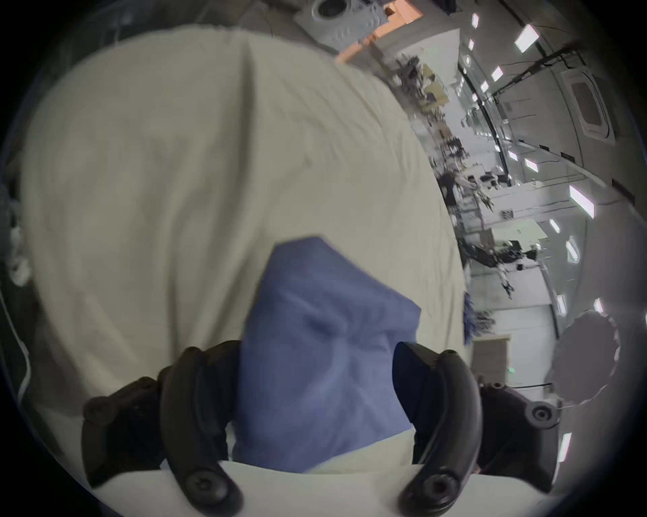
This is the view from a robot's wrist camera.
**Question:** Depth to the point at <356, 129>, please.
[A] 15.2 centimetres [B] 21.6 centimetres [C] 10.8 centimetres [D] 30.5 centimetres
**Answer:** D

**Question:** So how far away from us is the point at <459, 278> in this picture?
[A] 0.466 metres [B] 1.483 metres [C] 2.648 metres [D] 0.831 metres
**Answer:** D

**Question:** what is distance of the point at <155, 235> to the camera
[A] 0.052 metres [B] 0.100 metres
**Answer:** B

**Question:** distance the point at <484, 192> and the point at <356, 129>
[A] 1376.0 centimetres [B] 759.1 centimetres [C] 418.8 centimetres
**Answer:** C

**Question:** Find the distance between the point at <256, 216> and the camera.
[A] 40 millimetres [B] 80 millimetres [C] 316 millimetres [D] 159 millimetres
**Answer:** D

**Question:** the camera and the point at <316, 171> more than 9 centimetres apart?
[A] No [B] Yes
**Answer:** B

